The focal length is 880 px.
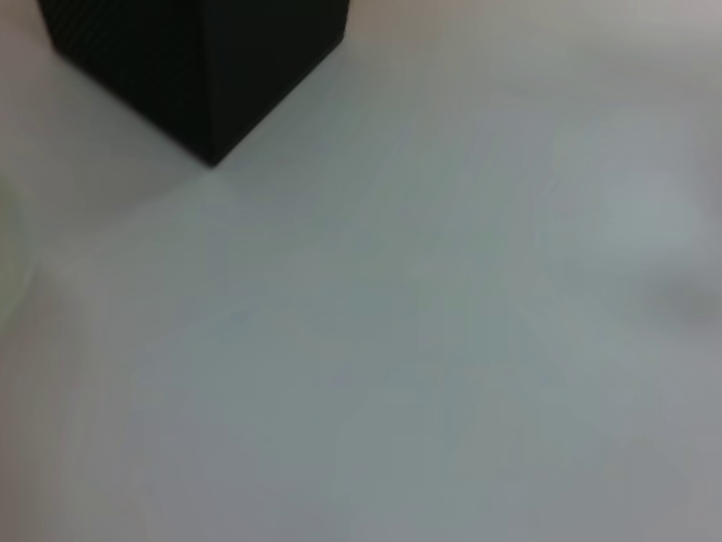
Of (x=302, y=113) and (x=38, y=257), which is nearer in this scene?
(x=38, y=257)

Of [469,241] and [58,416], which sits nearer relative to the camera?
[58,416]

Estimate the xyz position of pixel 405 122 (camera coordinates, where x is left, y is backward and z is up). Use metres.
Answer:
(-0.015, -0.303, 0.051)

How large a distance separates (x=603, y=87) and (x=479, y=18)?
0.05m

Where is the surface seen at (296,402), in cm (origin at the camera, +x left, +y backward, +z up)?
(1.9, -25.9, -3.9)

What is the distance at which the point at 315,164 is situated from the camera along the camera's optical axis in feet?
0.96

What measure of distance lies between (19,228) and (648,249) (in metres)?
0.20

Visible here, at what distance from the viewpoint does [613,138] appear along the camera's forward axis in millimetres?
311

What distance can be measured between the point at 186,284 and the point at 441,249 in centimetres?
8.2

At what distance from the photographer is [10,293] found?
0.855 ft

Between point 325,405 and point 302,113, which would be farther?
point 302,113

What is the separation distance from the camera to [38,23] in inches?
11.78

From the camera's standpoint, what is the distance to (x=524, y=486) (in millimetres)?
258

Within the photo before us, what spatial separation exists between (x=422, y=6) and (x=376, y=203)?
84mm

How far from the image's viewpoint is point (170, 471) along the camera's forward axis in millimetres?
246

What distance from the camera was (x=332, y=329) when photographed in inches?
10.60

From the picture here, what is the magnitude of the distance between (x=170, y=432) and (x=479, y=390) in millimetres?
92

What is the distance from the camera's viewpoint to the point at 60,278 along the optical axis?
265mm

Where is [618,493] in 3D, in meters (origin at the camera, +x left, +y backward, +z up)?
(-0.074, -0.261, -0.064)

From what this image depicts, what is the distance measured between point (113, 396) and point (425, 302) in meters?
0.10

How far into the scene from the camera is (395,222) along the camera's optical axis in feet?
0.94
